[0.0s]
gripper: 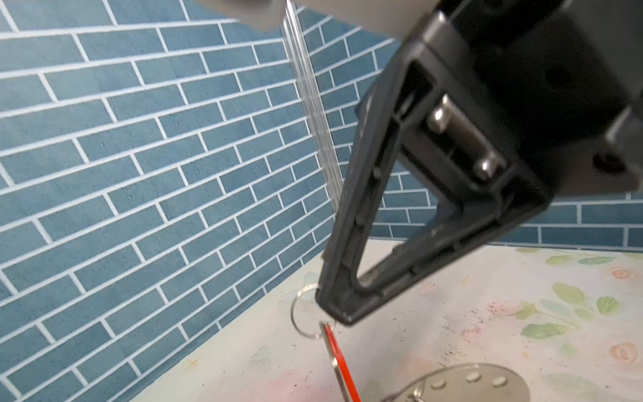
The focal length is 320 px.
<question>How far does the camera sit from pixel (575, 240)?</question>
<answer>542mm.</answer>
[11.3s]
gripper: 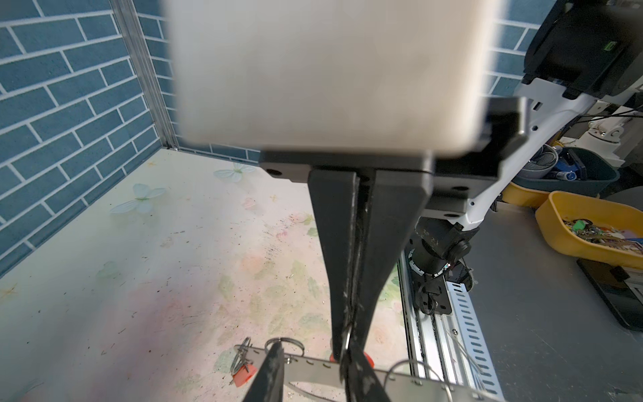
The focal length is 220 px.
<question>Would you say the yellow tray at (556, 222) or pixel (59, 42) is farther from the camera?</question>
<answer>The yellow tray at (556, 222).</answer>
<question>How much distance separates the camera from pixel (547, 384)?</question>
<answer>367mm.</answer>
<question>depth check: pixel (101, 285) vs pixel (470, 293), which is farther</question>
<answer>Pixel (470, 293).</answer>
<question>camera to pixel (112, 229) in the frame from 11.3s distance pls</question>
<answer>487mm.</answer>
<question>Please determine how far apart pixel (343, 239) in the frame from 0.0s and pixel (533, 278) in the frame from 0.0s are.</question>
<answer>483mm.</answer>
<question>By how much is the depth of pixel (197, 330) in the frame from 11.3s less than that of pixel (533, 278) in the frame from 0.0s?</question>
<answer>88mm.</answer>
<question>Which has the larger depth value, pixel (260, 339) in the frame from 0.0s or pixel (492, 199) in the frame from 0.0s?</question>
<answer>Pixel (260, 339) in the frame from 0.0s.</answer>
